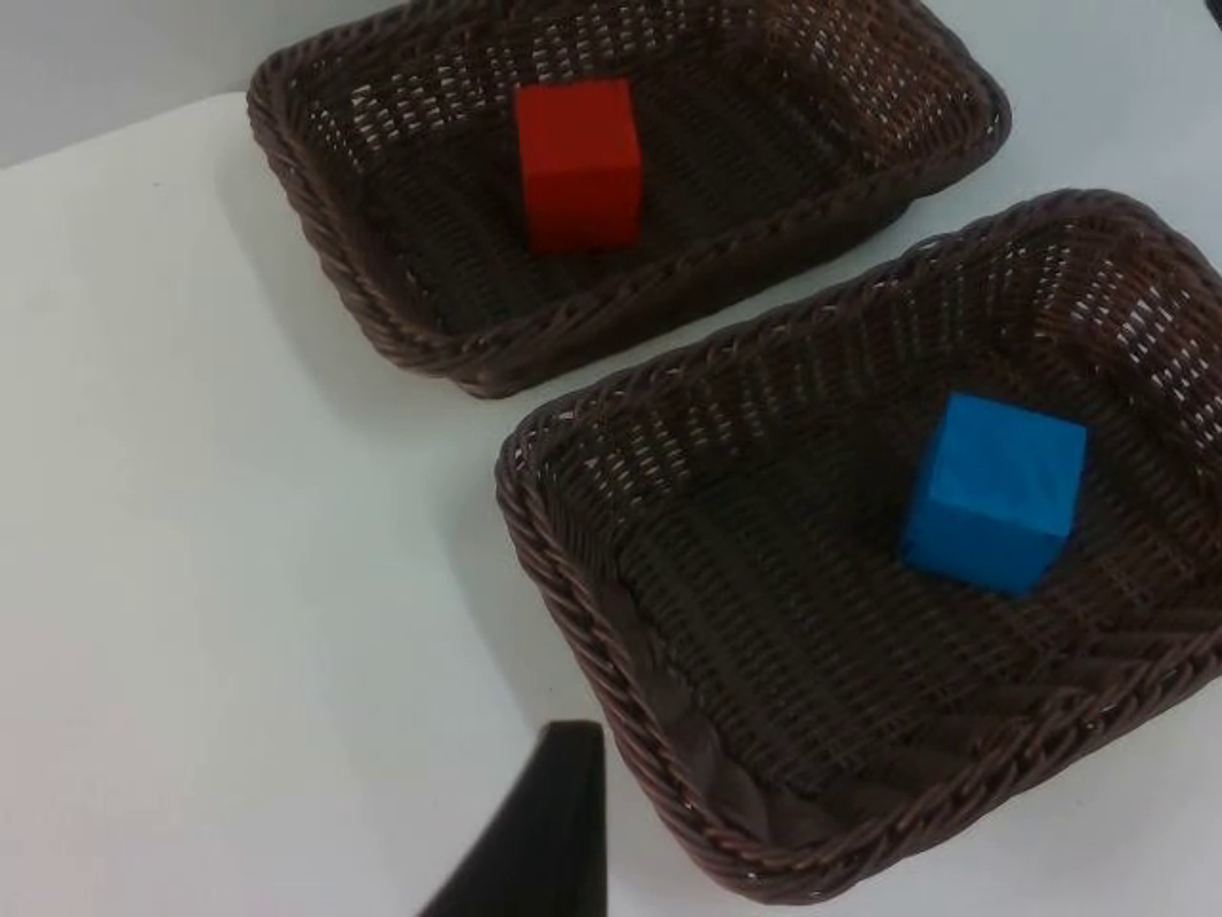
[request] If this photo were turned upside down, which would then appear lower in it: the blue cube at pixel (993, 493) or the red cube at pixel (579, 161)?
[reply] the red cube
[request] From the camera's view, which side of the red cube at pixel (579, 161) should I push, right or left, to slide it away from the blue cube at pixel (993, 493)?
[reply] right
